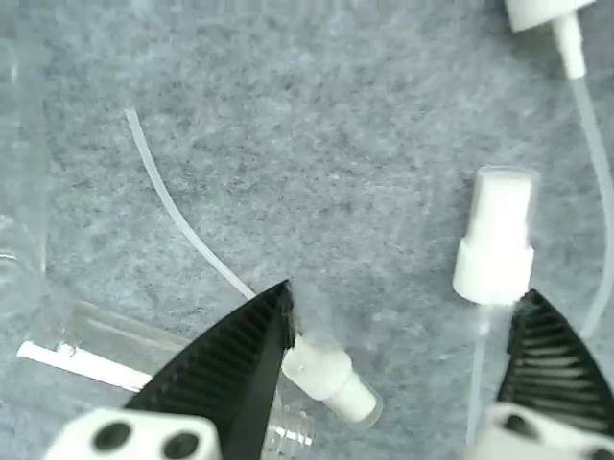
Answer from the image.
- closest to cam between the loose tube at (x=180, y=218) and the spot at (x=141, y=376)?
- The loose tube at (x=180, y=218), by the look of it.
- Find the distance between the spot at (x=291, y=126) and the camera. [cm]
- Looks like 14.3 cm.
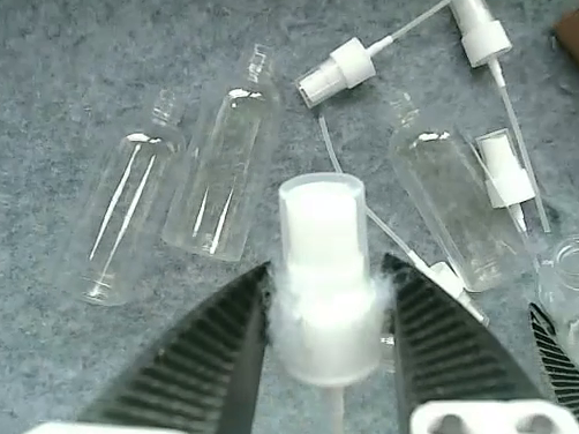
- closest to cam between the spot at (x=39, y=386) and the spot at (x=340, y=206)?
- The spot at (x=340, y=206), by the look of it.
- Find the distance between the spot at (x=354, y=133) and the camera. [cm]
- Looks like 29.4 cm.
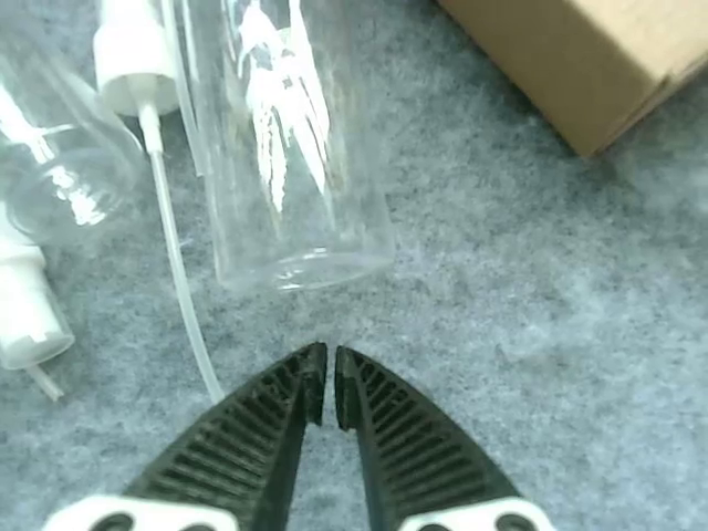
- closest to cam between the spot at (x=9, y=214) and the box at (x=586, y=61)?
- The box at (x=586, y=61), by the look of it.
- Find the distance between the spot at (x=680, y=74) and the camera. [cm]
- Looks like 10.2 cm.
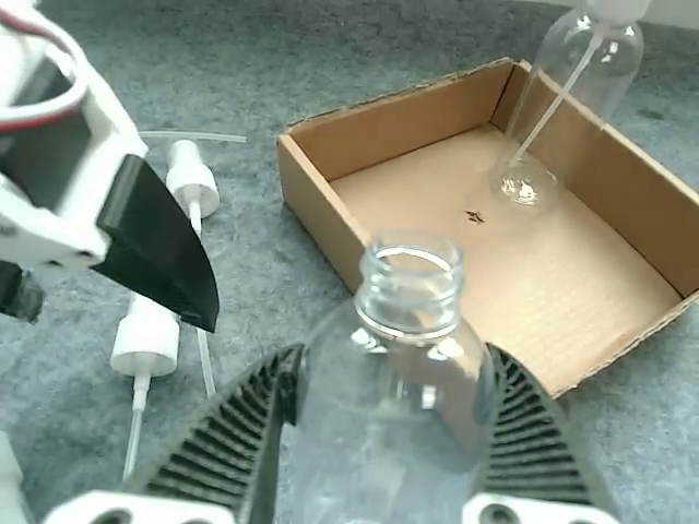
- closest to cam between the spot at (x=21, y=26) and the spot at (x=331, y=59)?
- The spot at (x=21, y=26), by the look of it.
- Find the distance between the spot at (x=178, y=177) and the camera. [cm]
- Looks like 23.5 cm.
